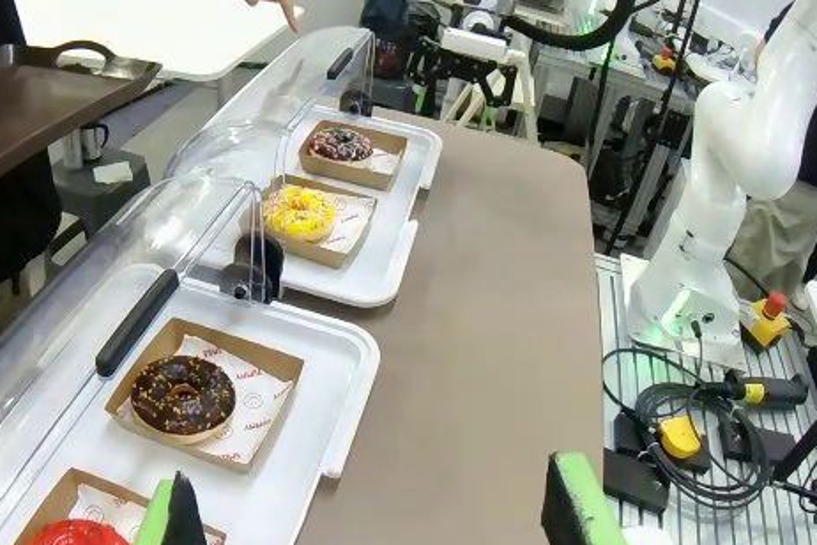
Operator: is the chocolate donut at (181,395) over 0.04 m wide
Reply YES or NO.
Robot: YES
Operator: I'd like to know which is nearer the camera: the chocolate donut at (181,395) or the red-glazed donut at (75,544). Use a full sentence.
Robot: In this photo, of the chocolate donut at (181,395) and the red-glazed donut at (75,544), the one closer to the camera is the red-glazed donut.
